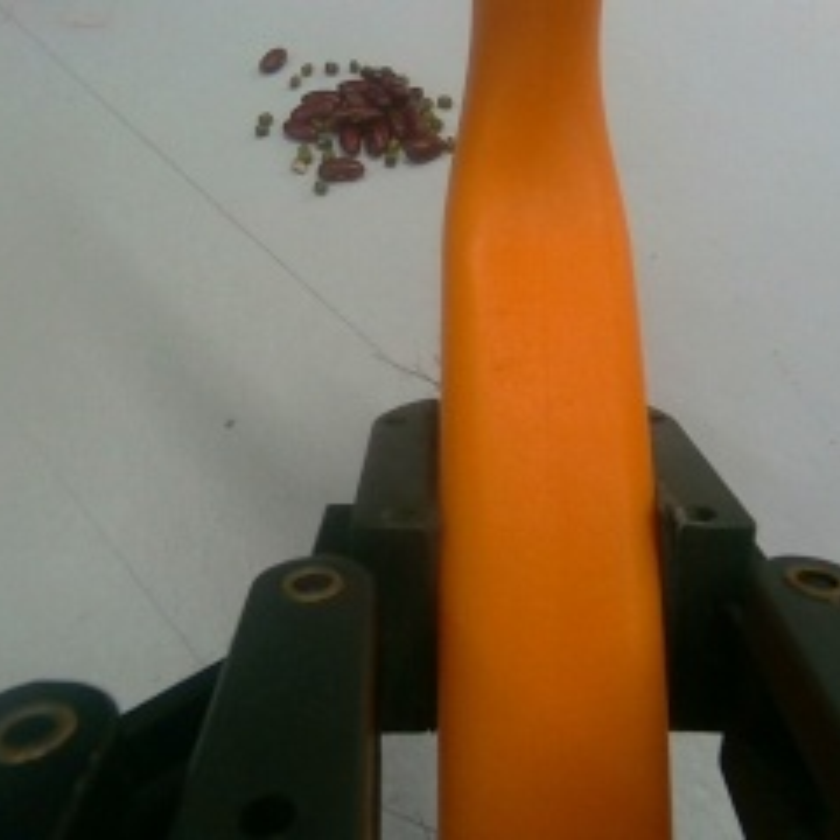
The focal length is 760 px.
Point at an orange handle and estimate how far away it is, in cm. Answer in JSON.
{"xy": [551, 610], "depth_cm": 7.5}
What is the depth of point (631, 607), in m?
0.075
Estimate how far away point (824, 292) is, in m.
0.245
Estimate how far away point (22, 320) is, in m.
0.236
